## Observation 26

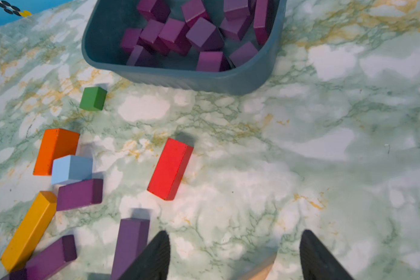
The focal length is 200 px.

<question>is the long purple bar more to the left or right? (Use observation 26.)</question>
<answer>Left.</answer>
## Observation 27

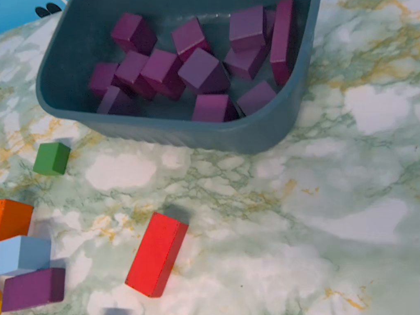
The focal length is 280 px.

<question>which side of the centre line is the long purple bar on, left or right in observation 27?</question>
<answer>Left.</answer>
